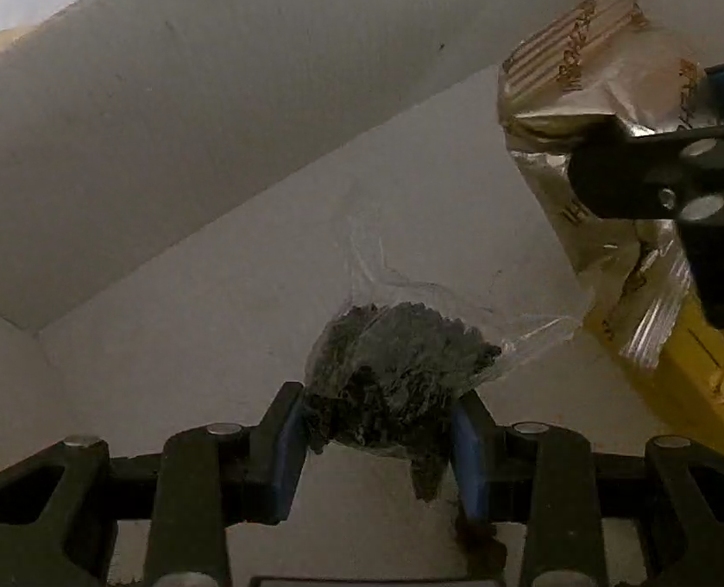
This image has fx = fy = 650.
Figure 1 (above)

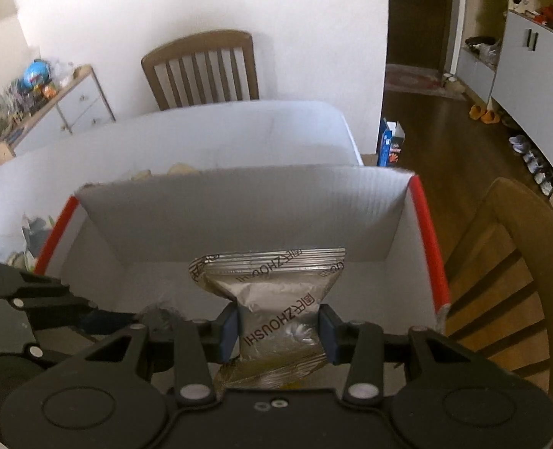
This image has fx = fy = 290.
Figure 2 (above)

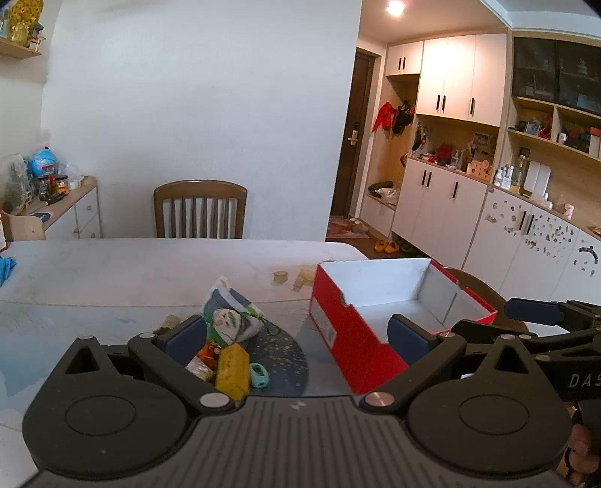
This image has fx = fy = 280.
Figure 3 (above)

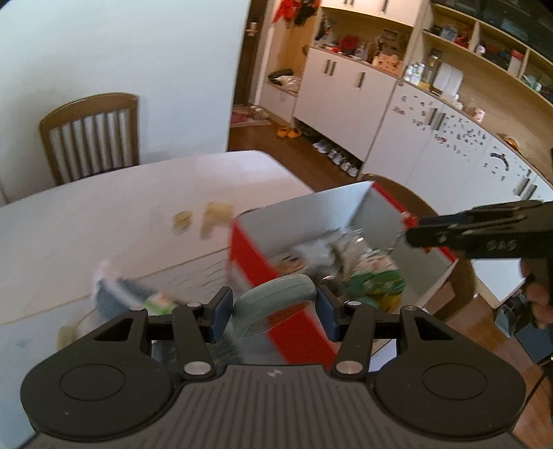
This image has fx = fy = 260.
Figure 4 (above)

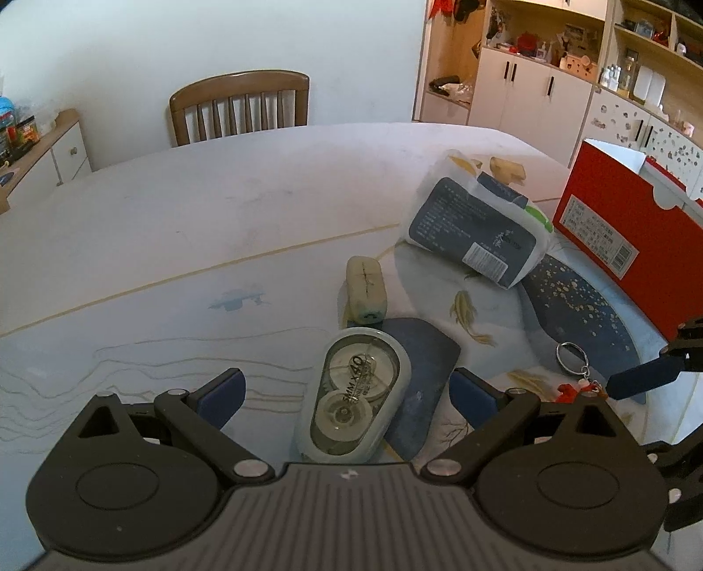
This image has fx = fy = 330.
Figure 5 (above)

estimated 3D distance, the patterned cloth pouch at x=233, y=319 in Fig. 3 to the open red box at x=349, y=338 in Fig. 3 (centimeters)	17.7
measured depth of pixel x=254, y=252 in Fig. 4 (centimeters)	26.6
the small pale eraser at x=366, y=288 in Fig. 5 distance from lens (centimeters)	20.4
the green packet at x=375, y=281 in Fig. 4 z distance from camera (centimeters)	32.3
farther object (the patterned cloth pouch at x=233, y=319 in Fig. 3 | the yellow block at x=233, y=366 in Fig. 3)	patterned cloth pouch
